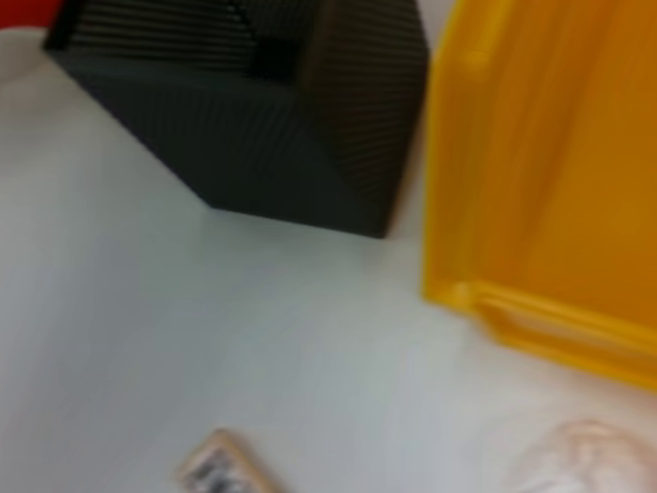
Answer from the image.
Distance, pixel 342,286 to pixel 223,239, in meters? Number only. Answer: 0.049
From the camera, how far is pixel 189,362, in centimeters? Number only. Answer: 28.7
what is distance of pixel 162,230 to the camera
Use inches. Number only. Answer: 12.1
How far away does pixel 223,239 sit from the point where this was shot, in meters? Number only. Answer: 0.299
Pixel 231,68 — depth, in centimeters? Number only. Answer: 29.8
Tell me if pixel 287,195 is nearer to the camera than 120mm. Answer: No.
